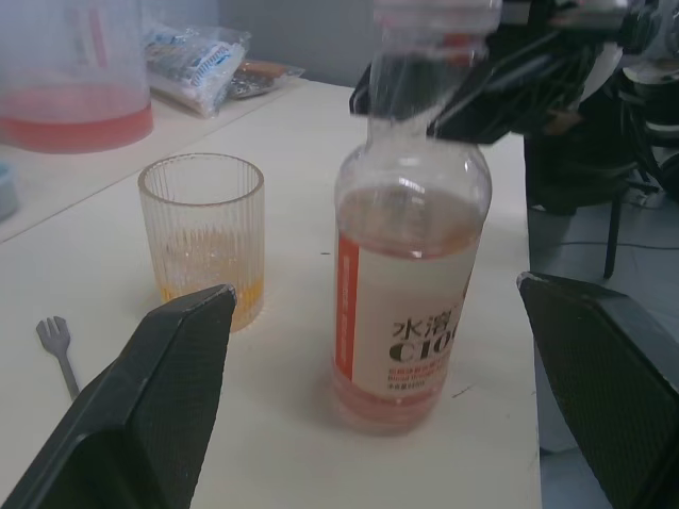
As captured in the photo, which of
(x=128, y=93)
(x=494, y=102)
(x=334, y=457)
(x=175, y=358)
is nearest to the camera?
(x=175, y=358)

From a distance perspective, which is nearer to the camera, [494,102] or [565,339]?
[565,339]

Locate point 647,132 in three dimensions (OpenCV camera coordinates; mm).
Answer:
(238, -94, 321)

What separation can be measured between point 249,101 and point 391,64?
21.97 inches

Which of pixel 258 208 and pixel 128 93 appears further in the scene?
pixel 128 93

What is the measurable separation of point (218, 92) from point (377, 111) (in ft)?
1.58

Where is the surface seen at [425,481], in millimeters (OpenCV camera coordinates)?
(41, 108, 198)

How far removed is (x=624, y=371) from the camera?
6.5 cm

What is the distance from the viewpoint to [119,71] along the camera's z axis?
0.45 metres

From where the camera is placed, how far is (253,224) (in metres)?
0.24

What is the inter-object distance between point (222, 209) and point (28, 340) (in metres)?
0.14

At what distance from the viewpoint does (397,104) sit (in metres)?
0.15

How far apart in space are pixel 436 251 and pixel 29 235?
12.94 inches

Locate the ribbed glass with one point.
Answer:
(202,234)

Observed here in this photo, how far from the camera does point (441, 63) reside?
0.424ft

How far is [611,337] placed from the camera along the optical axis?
6.7 centimetres

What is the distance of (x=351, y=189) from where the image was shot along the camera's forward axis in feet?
0.55

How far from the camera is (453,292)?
179 millimetres
